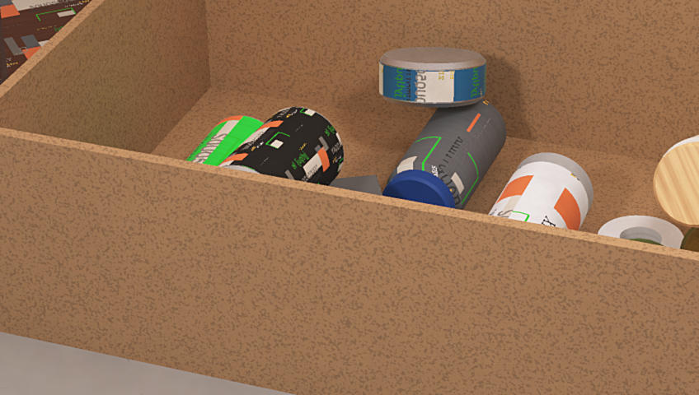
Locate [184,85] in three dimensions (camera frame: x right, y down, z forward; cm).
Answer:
(-14.1, -9.6, 184.7)

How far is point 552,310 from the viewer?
1.401 meters

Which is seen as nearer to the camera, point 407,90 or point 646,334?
point 646,334

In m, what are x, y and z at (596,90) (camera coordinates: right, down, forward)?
(0.200, -0.087, 1.763)

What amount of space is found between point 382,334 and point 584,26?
395 mm

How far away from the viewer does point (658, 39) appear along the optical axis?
172.0 centimetres

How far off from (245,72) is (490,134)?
0.261m

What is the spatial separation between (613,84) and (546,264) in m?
0.403

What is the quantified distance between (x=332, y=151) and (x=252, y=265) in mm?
143

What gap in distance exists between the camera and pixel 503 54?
1778 mm

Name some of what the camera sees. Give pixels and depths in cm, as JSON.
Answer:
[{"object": "can", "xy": [432, 76], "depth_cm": 168.8}]

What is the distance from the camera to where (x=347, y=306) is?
146.1cm

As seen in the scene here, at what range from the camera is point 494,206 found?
161.9 centimetres

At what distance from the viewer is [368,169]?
5.824 feet

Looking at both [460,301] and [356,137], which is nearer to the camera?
[460,301]

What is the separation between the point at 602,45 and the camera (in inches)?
68.53

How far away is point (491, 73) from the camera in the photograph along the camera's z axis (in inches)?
70.52

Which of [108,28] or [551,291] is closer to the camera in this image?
[551,291]
